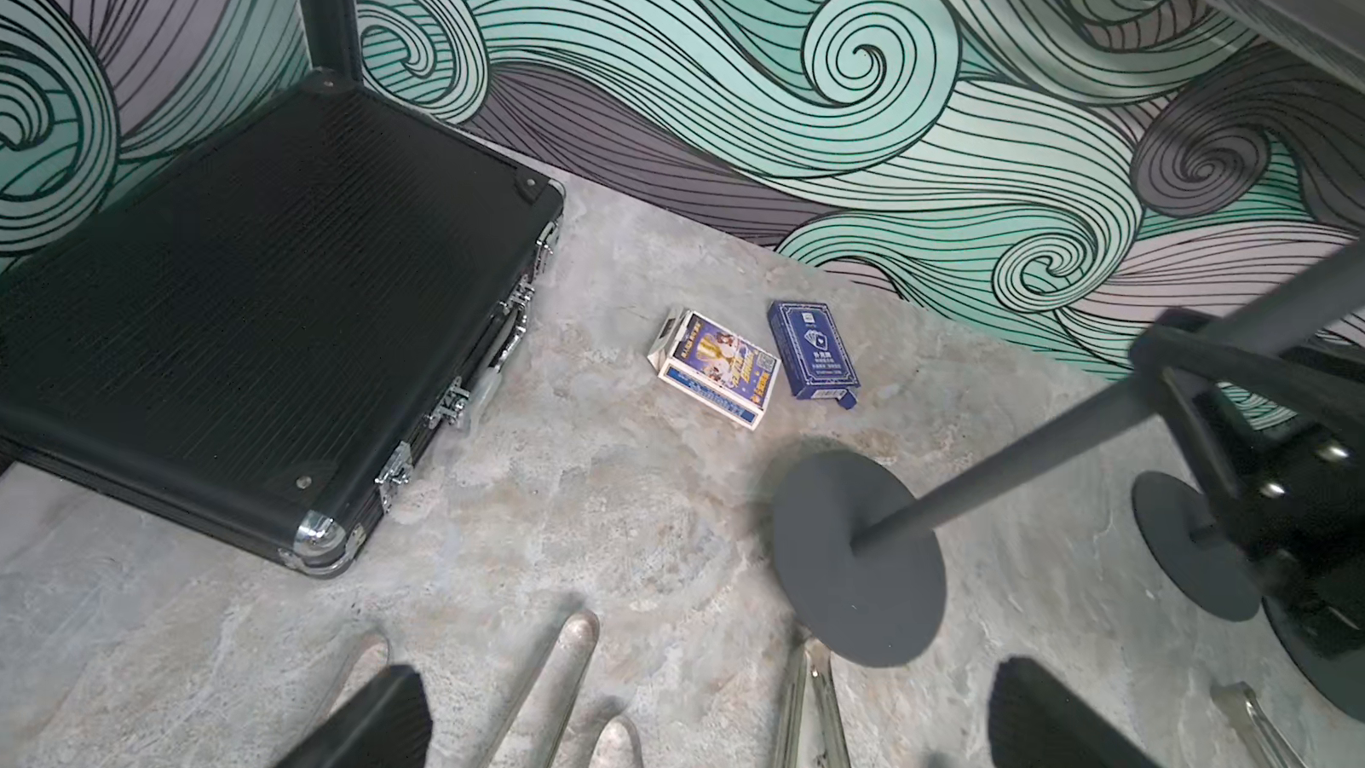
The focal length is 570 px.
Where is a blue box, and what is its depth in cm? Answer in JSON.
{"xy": [817, 366], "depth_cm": 51.1}
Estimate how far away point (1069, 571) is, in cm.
50.3
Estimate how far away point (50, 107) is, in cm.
31.0
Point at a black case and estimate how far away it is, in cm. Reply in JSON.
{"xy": [227, 359], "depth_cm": 31.4}
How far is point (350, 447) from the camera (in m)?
0.309
